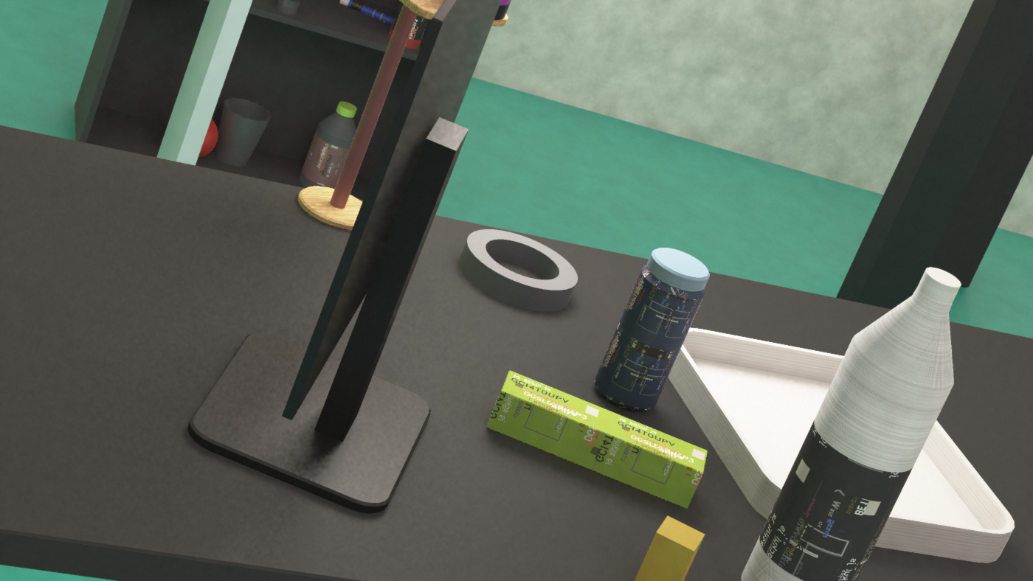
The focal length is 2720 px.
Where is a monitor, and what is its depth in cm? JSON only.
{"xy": [357, 409], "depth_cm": 221.3}
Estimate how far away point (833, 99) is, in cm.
524.0
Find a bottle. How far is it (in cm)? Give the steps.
Location: (862, 442)
Edges: (817, 413), (915, 459)
Apparent size = √((915 - 817)² + (459 - 413)²) = 108 px
True size ≈ 8.6 cm
Distance from the camera = focal length · true size / apparent size = 2720 · 8.6 / 108 = 216.6 cm
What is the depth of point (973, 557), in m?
2.443
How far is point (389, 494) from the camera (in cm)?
214.7
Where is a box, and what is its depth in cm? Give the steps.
Location: (598, 439)
Edges: (497, 398), (699, 480)
Apparent size = √((699 - 497)² + (480 - 398)²) = 218 px
True size ≈ 18.6 cm
Distance from the camera = focal length · true size / apparent size = 2720 · 18.6 / 218 = 232.1 cm
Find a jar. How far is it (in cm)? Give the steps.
Location: (651, 329)
Edges: (617, 407), (685, 252)
Apparent size = √((685 - 617)² + (407 - 252)²) = 169 px
True size ≈ 15.3 cm
Distance from the camera = focal length · true size / apparent size = 2720 · 15.3 / 169 = 246.2 cm
